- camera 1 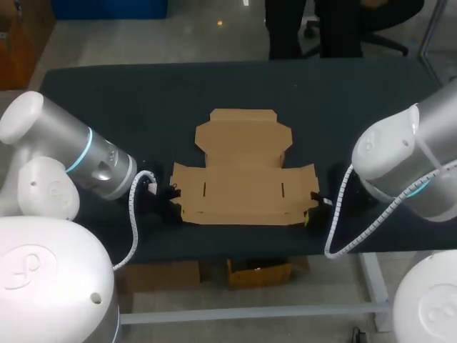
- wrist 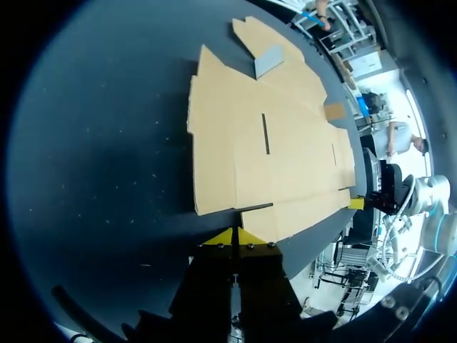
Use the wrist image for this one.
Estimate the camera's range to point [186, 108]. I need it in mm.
It's roughly 102 mm from the lens.
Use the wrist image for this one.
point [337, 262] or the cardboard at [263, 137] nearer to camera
Closer: the cardboard at [263, 137]
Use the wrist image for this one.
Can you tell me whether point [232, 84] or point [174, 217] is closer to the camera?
Looks like point [174, 217].
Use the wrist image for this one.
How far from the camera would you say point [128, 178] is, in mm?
It's roughly 77 mm from the lens.
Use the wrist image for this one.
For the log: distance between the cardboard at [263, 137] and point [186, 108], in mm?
Around 77 mm, point to point.
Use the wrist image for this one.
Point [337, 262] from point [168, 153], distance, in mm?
Somewhere around 1902 mm.
